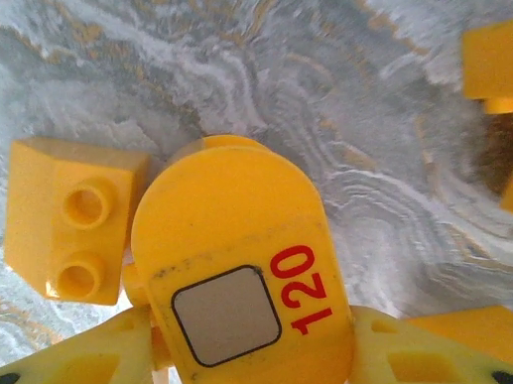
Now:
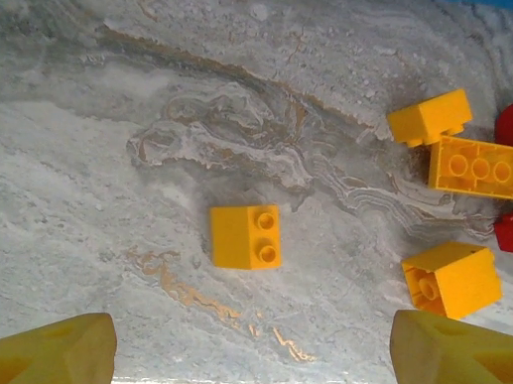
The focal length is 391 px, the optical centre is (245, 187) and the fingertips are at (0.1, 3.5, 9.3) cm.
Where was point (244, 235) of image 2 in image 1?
[45, 225]
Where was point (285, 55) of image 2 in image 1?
out of view
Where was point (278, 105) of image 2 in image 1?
out of view
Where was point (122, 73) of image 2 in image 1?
out of view
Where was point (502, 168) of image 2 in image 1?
out of view
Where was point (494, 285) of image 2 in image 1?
out of view
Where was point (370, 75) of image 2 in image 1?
out of view
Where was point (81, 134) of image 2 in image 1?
out of view
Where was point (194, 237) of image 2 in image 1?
out of view
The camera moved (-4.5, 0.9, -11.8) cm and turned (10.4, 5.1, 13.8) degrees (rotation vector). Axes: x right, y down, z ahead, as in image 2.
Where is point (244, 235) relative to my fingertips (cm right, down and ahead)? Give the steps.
Same point in image 1: (45, 225)
Lens distortion: small
With the camera's turn undone = (45, 225) rotated by (-10.4, -5.1, -13.8) degrees = (14, 359)
Shift in x = 14 − 244 = -230 px
Pixels from centre = 14 − 245 = -231 px
Depth = (focal length × move right − pixels from centre × move ahead) / shift = (391 × (-4.5) − (-231) × (-11.8)) / (-230) = (-1759.5 − 2725.8) / (-230) = -4485.3 / (-230) = 19.5 cm
Right of the camera = (x − centre x) × depth / focal length = (244 − 245) × 19.5 / 391 = 0.0 cm
Down from the camera = (y − centre y) × depth / focal length = (235 − 187) × 19.5 / 391 = 2.4 cm
From the fingertips = (right, down, depth) − fingertips = (0.0, 2.4, 19.5) − (0.1, 3.5, 9.3) = (-0.1, -1.1, 10.2) cm
Would closing now pinch that exact spot? no
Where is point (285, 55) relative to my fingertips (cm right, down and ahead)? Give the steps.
Same point in image 1: out of view, so can't triangulate
Estimated depth ≈ 22.7 cm
Right of the camera = (x − centre x) × depth / focal length = (285 − 245) × 22.7 / 391 = 2.3 cm
Down from the camera = (y − centre y) × depth / focal length = (55 − 187) × 22.7 / 391 = -7.7 cm
From the fingertips = (right, down, depth) − fingertips = (2.3, -7.7, 22.7) − (0.1, 3.5, 9.3) = (2.2, -11.2, 13.4) cm
Would closing now pinch that exact spot? no
